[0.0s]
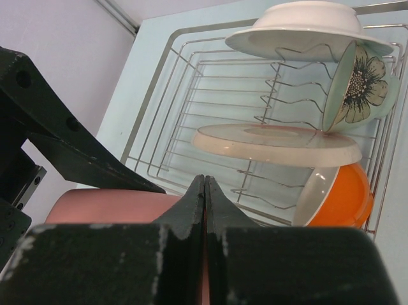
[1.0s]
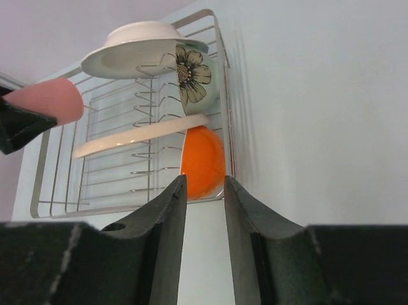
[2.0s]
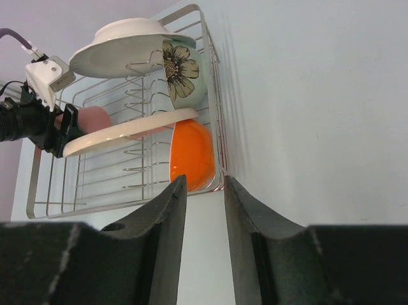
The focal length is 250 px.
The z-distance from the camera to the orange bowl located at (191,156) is 311 mm.
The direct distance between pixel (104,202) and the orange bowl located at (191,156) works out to 307 mm.
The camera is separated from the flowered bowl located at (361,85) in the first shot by 263 mm.
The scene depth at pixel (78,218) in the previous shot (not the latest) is 554 mm.
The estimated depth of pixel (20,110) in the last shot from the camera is 369 mm.
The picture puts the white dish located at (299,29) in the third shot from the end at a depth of 241 mm.
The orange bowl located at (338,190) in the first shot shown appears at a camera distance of 242 mm.
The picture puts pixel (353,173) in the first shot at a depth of 251 mm.
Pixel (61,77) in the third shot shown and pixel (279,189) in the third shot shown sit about 359 mm from each other.
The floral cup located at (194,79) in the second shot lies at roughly 348 mm from the camera.
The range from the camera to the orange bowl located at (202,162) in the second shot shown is 309 mm.
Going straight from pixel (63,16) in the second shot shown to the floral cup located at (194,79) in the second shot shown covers 474 mm.
